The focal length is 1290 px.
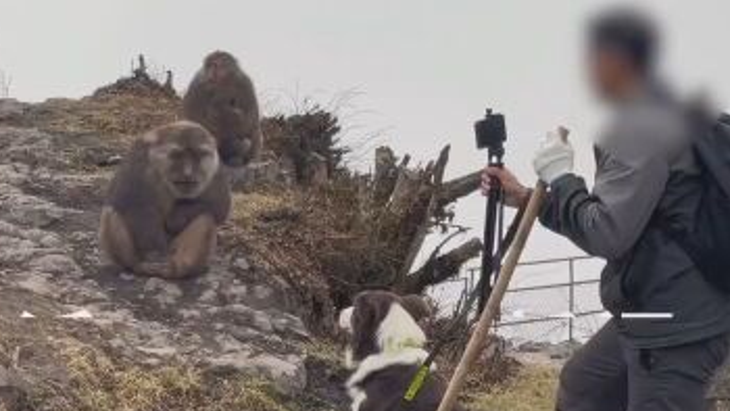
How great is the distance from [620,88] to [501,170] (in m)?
0.66

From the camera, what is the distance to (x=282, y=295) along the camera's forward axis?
991 centimetres

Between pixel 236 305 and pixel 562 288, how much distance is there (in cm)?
735

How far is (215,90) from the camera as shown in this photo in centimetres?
1284

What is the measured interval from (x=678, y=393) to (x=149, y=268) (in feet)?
18.4

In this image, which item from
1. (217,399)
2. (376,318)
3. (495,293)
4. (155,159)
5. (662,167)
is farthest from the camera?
(155,159)

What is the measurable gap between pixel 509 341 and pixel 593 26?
7779 mm

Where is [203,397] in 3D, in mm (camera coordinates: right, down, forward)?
(-989, 1174, 7800)

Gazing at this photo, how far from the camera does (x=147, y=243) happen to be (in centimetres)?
965

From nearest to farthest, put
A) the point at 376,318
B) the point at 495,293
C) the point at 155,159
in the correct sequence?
the point at 495,293 < the point at 376,318 < the point at 155,159

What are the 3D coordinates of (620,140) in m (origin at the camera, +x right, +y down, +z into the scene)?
(0.93, -0.23, 4.76)

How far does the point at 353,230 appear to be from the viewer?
35.5ft

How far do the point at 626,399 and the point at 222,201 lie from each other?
496 centimetres

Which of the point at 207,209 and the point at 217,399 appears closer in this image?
the point at 217,399

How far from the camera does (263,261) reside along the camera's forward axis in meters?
10.2

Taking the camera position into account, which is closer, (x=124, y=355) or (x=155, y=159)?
(x=124, y=355)

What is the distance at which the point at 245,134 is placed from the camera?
12.9 meters

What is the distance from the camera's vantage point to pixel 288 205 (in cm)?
1145

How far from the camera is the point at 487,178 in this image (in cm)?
536

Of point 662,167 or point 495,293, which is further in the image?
point 495,293

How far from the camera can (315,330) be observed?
32.7 feet

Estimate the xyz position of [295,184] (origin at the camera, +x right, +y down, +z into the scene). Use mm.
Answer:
(-715, -212, 13159)

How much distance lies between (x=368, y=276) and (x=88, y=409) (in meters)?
3.93
